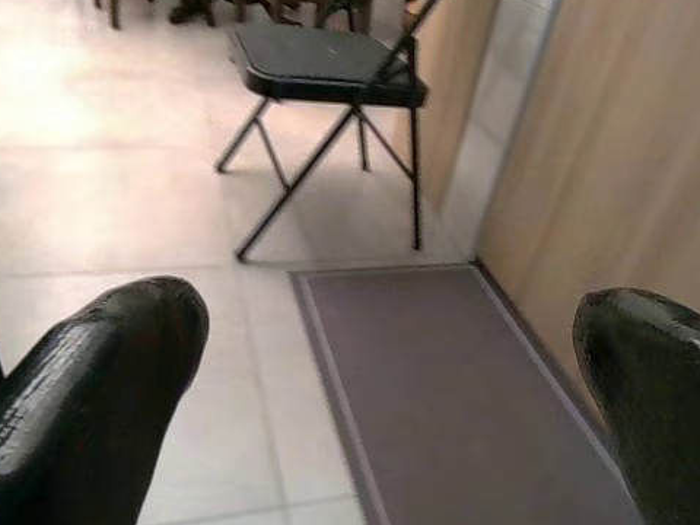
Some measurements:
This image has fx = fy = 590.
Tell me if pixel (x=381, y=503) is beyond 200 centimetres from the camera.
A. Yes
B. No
B

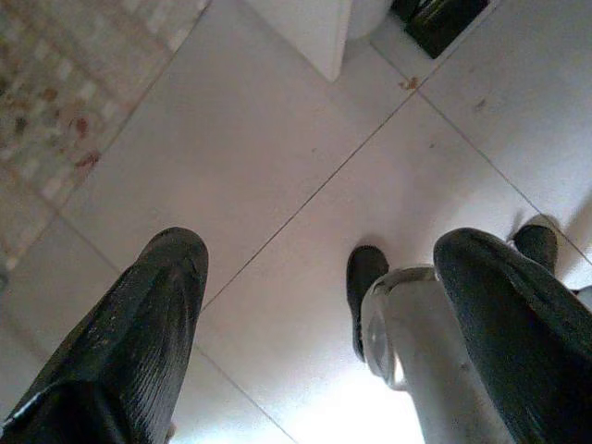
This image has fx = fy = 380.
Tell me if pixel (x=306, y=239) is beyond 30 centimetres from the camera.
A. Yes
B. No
A

